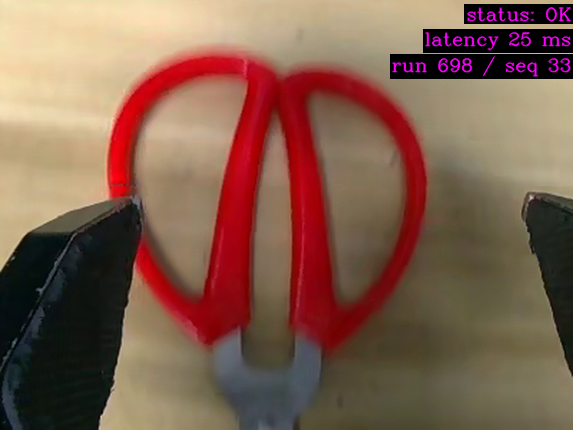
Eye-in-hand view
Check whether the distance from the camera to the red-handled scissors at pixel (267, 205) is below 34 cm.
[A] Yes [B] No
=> [A] Yes
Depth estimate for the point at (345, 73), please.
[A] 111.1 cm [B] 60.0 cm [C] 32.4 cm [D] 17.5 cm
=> [D] 17.5 cm
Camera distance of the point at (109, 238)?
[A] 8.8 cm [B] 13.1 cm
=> [A] 8.8 cm
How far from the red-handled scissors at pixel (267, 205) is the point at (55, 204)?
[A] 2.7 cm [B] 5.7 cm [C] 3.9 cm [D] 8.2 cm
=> [B] 5.7 cm
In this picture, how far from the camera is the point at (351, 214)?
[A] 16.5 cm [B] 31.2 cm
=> [A] 16.5 cm
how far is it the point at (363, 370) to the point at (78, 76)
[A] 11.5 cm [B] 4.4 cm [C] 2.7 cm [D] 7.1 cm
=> [A] 11.5 cm
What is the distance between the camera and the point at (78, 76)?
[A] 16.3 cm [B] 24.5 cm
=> [A] 16.3 cm
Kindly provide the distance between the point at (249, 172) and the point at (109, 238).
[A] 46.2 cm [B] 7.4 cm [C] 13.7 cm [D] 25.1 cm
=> [B] 7.4 cm
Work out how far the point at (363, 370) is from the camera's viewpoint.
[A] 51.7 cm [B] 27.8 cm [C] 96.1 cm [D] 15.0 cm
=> [D] 15.0 cm
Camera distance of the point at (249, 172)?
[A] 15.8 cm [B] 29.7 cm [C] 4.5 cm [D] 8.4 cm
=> [A] 15.8 cm
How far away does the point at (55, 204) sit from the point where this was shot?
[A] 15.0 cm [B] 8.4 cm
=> [A] 15.0 cm
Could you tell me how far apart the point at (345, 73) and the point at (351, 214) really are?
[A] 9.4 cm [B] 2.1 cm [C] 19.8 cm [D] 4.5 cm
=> [D] 4.5 cm
